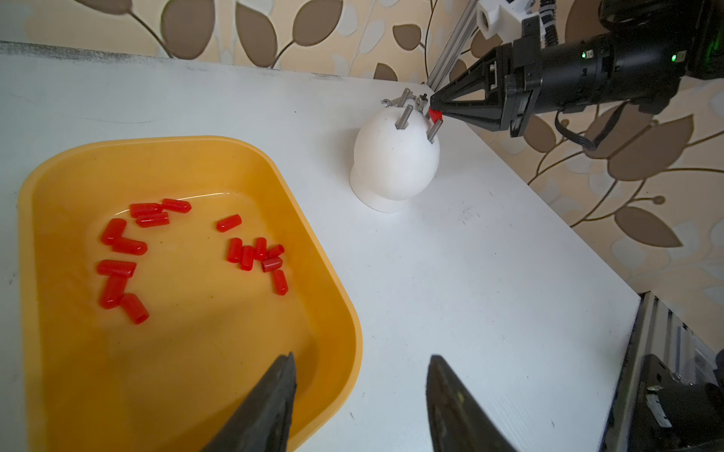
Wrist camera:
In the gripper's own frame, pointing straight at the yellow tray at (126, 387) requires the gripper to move down.
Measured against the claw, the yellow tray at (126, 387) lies left.
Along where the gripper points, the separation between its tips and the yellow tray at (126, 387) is 4.5 centimetres.
